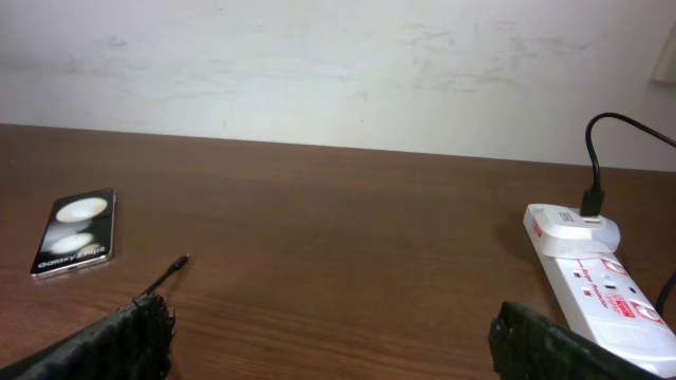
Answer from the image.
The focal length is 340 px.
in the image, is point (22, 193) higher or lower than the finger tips Higher
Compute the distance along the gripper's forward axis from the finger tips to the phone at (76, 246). 24.6 cm
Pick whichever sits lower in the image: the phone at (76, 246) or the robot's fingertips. The robot's fingertips
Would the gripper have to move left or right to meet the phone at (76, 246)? Left
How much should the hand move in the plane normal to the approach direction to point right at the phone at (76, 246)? Left: 29.2 cm, down: 14.6 cm
